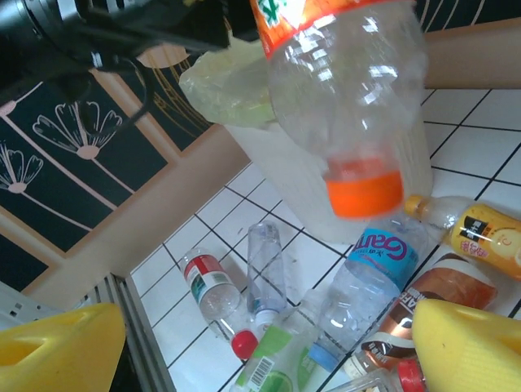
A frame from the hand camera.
> Is the lined bin at (237,91) positioned less than 200mm from the arm's fingertips? Format: JSON
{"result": false}
